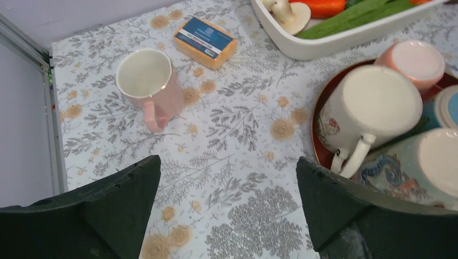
Prompt: Estimate the camera-relative 3D coordinates of the handle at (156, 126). Units: centimeters. Axes: x right, y down, z forward.
Response: [-10.3, -0.8, 32.5]

Prompt: Taking the point where the gripper's fingers meet when closed as the origin, give the x, y, z location of the pink mug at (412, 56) in centimeters along the camera axes, x right, y down, z forward.
Response: [27.1, -12.9, 18.8]

